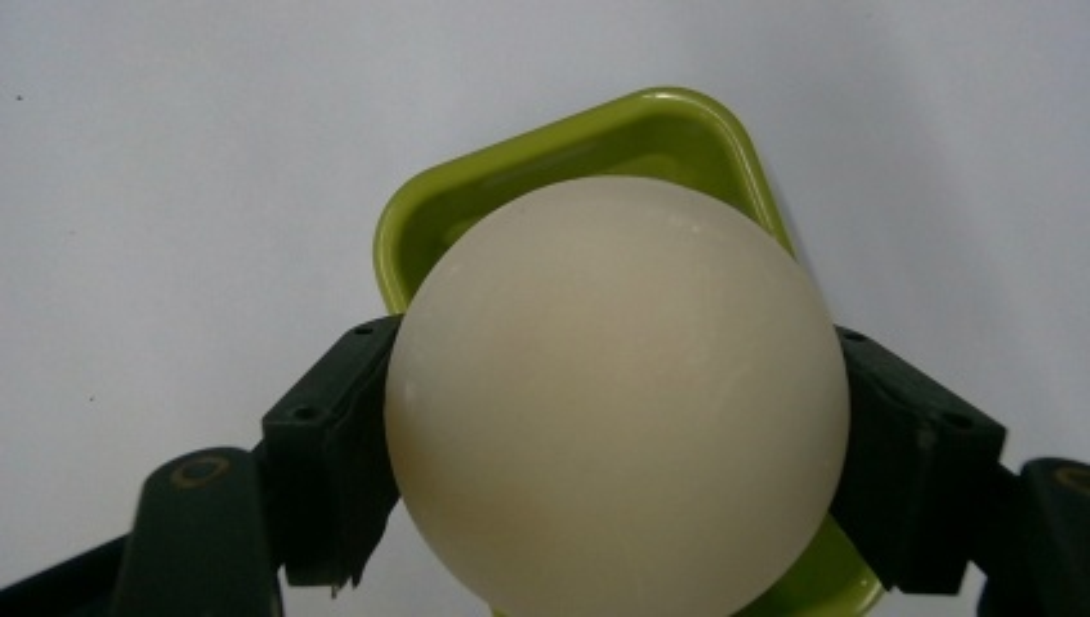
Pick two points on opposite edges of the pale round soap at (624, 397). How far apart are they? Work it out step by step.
Actual size: about 6.0 cm
Edges: (389, 397), (847, 397)
Size in the image = 847 - 389 = 458 px
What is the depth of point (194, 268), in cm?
17.1
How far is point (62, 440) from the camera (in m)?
0.172
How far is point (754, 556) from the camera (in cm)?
6.8
